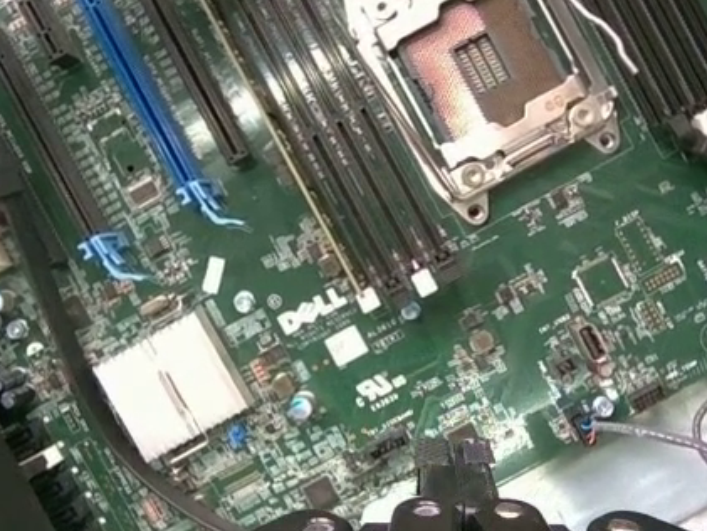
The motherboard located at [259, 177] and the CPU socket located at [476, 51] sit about 3.7in from each other.
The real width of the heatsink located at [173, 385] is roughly 1.8in.
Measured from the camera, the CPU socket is 9.7in away.
